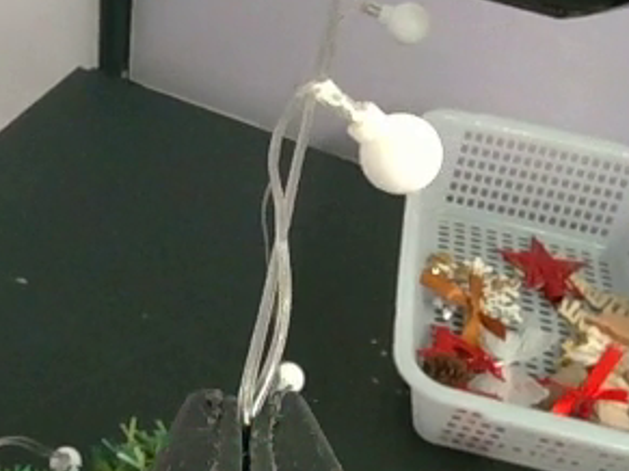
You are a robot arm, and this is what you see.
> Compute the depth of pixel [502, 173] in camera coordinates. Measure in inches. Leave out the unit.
33.5
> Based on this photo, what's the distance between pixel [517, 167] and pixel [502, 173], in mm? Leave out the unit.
16
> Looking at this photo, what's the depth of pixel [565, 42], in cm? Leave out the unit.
82.5
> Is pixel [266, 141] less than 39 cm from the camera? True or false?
false
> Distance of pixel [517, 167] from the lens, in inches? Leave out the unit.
33.4
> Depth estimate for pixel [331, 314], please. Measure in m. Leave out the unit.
0.759
